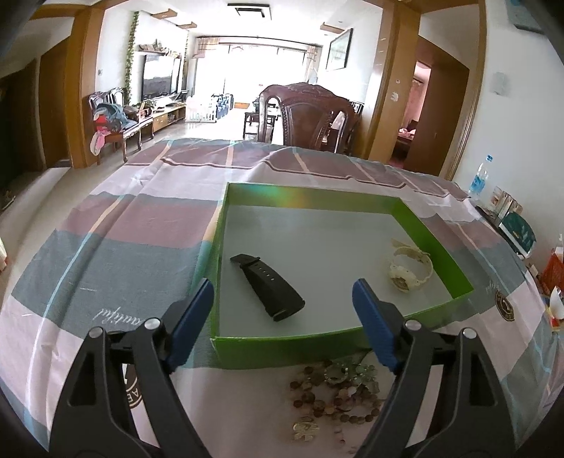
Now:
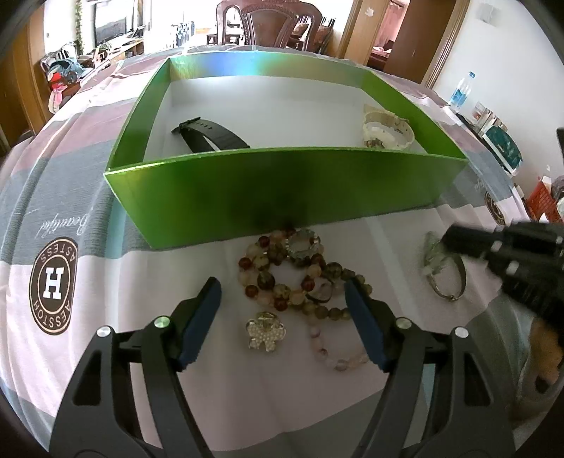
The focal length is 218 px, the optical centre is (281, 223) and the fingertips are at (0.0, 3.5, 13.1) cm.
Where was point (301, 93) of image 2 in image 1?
[338, 224]
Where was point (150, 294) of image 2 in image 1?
[218, 399]
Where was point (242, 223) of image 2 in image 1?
[291, 358]
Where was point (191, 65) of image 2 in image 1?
[248, 193]
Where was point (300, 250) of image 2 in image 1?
[334, 377]
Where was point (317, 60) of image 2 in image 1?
[355, 196]
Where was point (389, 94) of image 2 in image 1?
[414, 224]
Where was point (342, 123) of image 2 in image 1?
[373, 254]
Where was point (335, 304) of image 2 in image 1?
[354, 413]
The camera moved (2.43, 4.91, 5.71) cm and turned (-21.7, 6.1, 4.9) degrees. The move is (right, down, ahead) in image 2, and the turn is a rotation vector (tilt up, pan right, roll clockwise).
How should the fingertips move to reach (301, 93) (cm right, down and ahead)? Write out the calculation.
In image 1: (338, 224)
Lens distortion: too large to triangulate
Depth ≈ 26.1 cm
Right of the camera ≈ 2.7 cm
Down from the camera ≈ -18.0 cm
From the fingertips = (right, down, depth) − fingertips = (2.7, -18.0, 26.1) − (0.0, 3.5, 13.1) = (2.7, -21.5, 13.0) cm
Is that point where the fingertips would close? no
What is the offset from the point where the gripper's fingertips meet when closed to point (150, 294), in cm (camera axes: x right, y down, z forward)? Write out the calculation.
In image 1: (218, 399)
Lens distortion: too large to triangulate
Depth ≈ 11.1 cm
Right of the camera ≈ -8.1 cm
Down from the camera ≈ 4.4 cm
From the fingertips = (right, down, depth) − fingertips = (-8.1, 4.4, 11.1) − (0.0, 3.5, 13.1) = (-8.1, 0.9, -2.0) cm
Is that point where the fingertips would close? no
